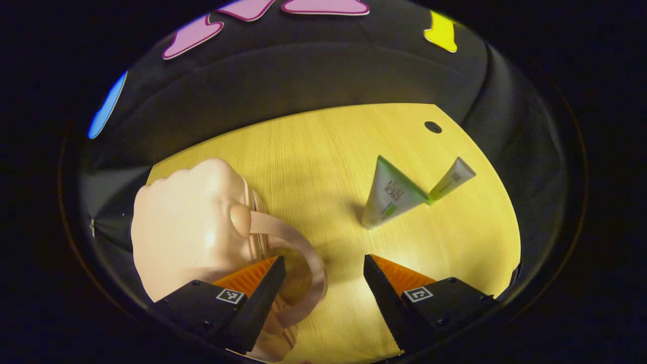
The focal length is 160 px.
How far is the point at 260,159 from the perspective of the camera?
1.020 ft

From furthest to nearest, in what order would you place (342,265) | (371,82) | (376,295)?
1. (371,82)
2. (342,265)
3. (376,295)

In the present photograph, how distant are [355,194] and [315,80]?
0.284 meters

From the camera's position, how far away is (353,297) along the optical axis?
0.186m

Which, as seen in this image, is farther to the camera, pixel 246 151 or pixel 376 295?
pixel 246 151

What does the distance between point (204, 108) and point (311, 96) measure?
0.839ft

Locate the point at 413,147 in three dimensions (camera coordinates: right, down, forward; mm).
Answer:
(205, -95, 318)

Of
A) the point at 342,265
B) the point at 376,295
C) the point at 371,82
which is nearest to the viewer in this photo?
the point at 376,295

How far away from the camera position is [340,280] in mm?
201

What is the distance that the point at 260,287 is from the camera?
0.084 m

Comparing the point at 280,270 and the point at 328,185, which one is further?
the point at 328,185

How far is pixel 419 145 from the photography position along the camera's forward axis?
32.3cm

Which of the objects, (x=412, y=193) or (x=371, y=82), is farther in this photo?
(x=371, y=82)

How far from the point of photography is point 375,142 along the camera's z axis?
325 millimetres

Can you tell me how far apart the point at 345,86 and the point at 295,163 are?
0.242 meters

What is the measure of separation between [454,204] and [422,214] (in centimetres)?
9.3

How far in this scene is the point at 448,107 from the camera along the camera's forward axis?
1.310 feet

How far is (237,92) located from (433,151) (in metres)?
0.469

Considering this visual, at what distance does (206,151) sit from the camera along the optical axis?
0.334 m

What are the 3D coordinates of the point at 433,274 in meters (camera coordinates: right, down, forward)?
(0.192, 0.176, 0.189)

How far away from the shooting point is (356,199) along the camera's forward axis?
0.865ft

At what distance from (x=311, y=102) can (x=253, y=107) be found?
0.138 meters

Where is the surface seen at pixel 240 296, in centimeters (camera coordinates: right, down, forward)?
(-4.8, 7.3, 6.2)
